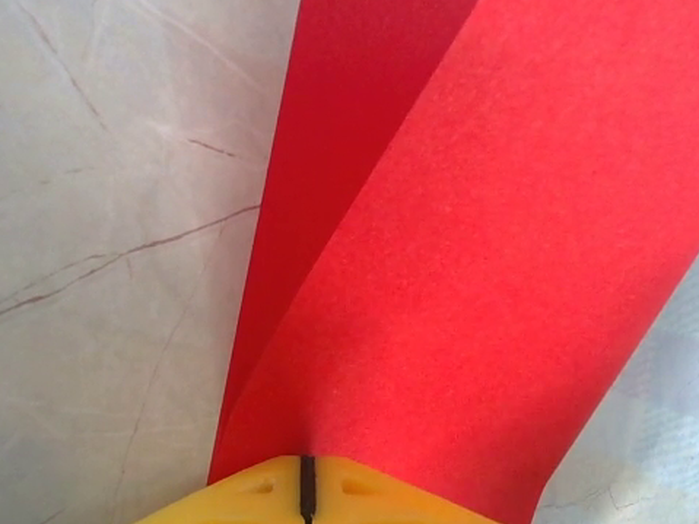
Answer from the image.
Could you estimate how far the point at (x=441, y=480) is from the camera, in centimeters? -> 12.1 cm
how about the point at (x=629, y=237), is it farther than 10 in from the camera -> no
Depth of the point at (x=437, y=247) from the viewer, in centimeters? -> 10.6 cm
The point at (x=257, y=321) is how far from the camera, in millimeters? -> 83 mm
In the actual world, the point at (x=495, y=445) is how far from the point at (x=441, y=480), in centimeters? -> 1.9 cm
